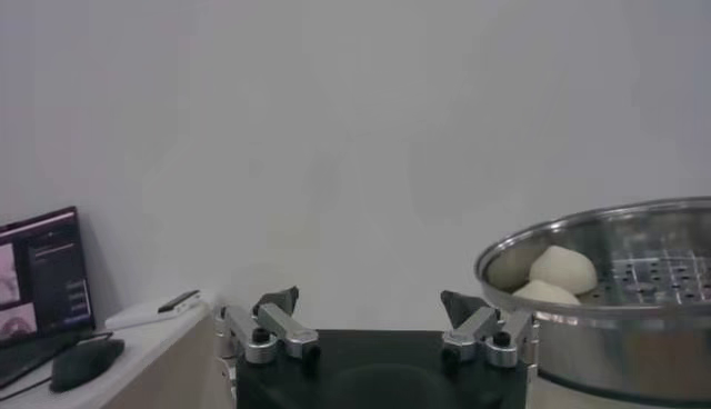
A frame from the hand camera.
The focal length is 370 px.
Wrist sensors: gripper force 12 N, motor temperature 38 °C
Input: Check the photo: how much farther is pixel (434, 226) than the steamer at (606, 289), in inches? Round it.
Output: Approx. 10 inches.
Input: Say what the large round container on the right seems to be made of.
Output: Shiny metal, likely stainless steel
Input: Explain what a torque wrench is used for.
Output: A torque wrench is used to tighten bolts or nuts to a specific torque.
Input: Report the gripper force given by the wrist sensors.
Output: The gripper force is 12 N.
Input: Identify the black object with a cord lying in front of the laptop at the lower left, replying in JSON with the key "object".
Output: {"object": "computer mouse"}
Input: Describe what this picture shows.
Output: A two-jawed robot gripper is in the foreground before a plain pale wall, with a laptop and mouse on a white surface to the left and a metal steamer holding pale, rounded buns to the right.
